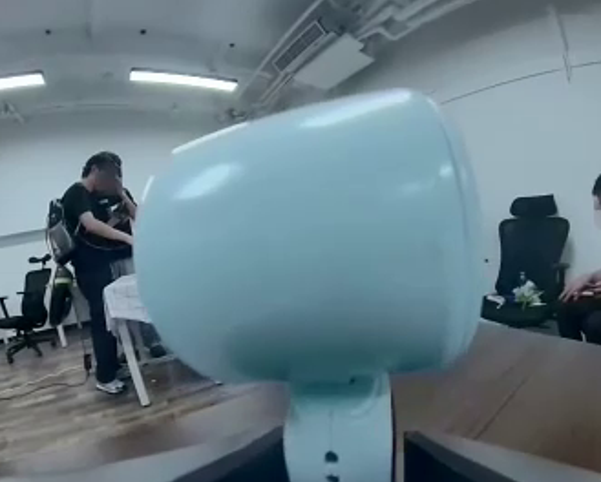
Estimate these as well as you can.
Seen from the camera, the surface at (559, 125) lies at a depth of 1.4 m.
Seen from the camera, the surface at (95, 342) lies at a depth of 1.8 m.
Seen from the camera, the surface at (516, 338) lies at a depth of 0.3 m.
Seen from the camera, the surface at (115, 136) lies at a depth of 3.7 m.
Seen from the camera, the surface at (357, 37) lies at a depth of 2.4 m.
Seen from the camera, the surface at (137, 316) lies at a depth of 1.4 m.
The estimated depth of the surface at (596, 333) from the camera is 0.7 m.
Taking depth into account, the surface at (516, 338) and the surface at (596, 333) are 1.1 m apart.
